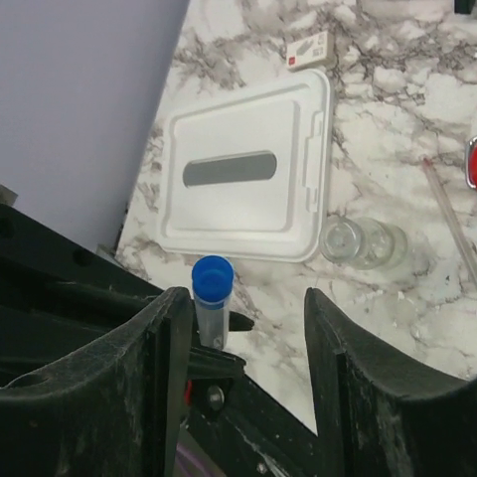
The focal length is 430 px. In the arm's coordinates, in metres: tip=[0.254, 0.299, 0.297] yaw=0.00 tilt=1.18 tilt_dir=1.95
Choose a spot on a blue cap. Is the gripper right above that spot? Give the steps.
Blue cap: pixel (214, 268)
Spot straight below the gripper: (246, 295)
Gap right in the picture ≈ 0.005 m (measured parallel to the ground, though from here the point appears left of the landing spot)
Gap up in the picture ≈ 0.008 m
Picture right, in the arm's axes = (cos(yaw), sin(yaw)) = (cos(0.00), sin(0.00)) = (1.000, 0.000)
Picture up, in the arm's axes = (-sin(yaw), cos(yaw)) = (0.000, 1.000)
Move = gap right × picture right + gap up × picture up = 0.005 × (1.000, 0.000) + 0.008 × (0.000, 1.000) = (0.005, 0.008) m
New position = tip + move = (0.254, 0.299) + (0.005, 0.008) = (0.259, 0.307) m
Length of the move = √(0.005² + 0.008²) = 0.009 m
Lined up (within 0.02 m)? 0.009 < 0.02, so yes
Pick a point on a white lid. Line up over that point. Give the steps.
White lid: pixel (245, 149)
Spot straight below the gripper: (246, 295)
Gap right in the picture ≈ -0.248 m
Gap up in the picture ≈ 0.192 m
Picture right, in the arm's axes = (cos(yaw), sin(yaw)) = (cos(0.00), sin(0.00)) = (1.000, 0.000)
Picture up, in the arm's axes = (-sin(yaw), cos(yaw)) = (0.000, 1.000)
Move = gap right × picture right + gap up × picture up = -0.248 × (1.000, 0.000) + 0.192 × (0.000, 1.000) = (-0.248, 0.192) m
New position = tip + move = (0.254, 0.299) + (-0.248, 0.192) = (0.006, 0.491) m
Length of the move = √((-0.248)² + 0.192²) = 0.314 m
Lined up already (within 0.02 m)? 0.314 ≥ 0.02, so no
